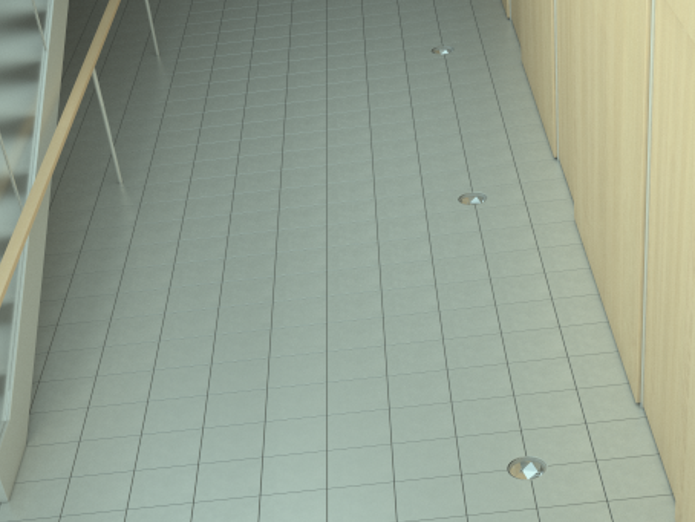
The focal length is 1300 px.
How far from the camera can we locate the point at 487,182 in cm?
908

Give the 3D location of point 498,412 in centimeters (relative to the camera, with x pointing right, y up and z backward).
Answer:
(76, -75, -659)

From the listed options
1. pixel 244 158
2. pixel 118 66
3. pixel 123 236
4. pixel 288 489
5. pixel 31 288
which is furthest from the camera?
pixel 118 66

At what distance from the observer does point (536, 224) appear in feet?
27.7

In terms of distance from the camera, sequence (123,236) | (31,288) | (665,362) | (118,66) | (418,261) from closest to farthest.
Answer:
(665,362) → (31,288) → (418,261) → (123,236) → (118,66)

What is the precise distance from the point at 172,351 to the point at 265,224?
1611 mm

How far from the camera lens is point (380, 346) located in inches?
288

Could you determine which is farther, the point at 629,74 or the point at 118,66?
the point at 118,66

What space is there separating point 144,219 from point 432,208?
1950 mm

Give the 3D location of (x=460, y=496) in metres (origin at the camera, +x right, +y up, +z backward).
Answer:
(0.52, -1.08, -5.99)

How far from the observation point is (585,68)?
7.50 meters

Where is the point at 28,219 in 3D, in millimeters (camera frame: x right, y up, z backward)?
(-1668, 184, -7194)

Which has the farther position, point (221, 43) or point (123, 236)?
point (221, 43)

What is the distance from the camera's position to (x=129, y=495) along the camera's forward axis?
632 centimetres

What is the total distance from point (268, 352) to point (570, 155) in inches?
99.2

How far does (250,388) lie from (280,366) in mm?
249

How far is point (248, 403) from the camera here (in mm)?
6948

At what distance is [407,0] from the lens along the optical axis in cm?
1280

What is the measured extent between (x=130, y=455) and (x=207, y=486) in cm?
54

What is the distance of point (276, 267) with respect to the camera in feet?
27.3

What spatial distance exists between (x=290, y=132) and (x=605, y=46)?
389cm

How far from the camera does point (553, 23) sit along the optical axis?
8.90 metres
